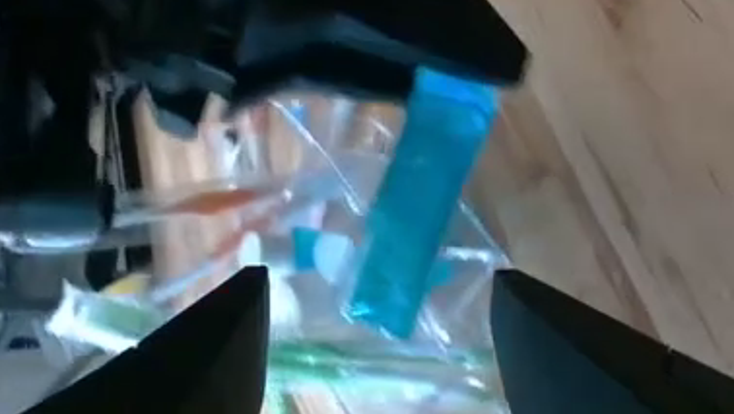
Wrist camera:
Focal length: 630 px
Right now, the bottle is 2.2 inches from the gripper tips.
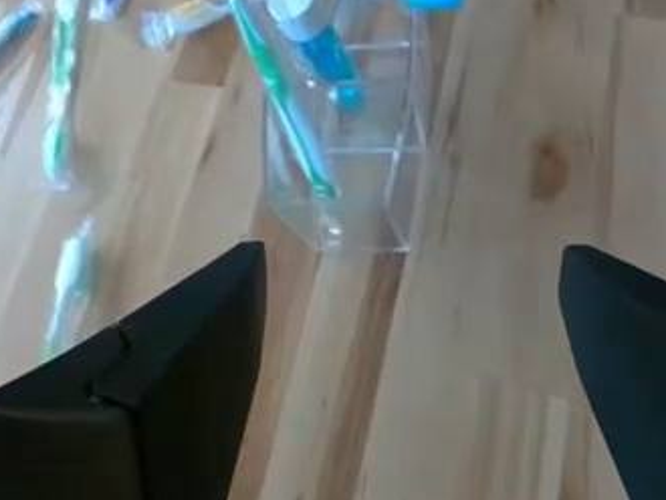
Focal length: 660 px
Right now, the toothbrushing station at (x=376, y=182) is 9.8 inches from the gripper tips.
